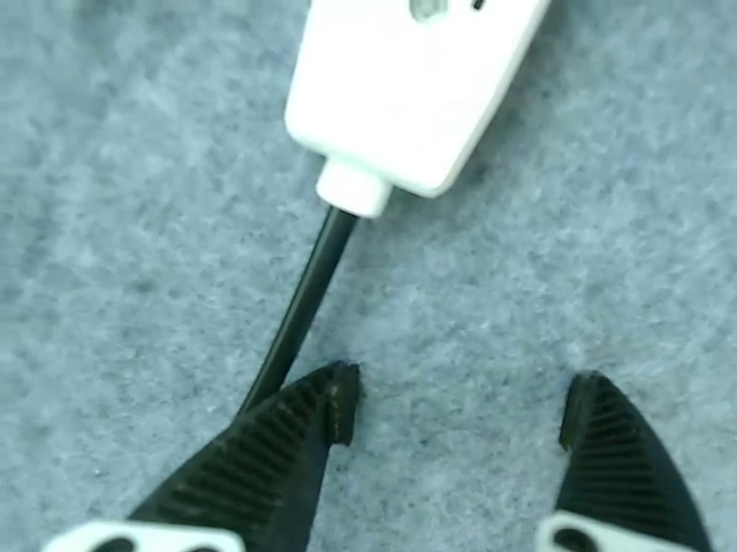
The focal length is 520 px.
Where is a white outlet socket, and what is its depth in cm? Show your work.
Position in the image: (409, 86)
Edges: (305, 22), (499, 104)
Size in pixels = √((499 − 305)² + (104 − 22)²) = 211 px
Actual size ≈ 4.0 cm
Distance = focal length × actual size ÷ size in pixels = 520 × 4.0 ÷ 211 = 9.9 cm
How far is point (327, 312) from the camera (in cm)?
14.6
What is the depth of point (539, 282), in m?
0.139
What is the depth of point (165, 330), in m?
0.150
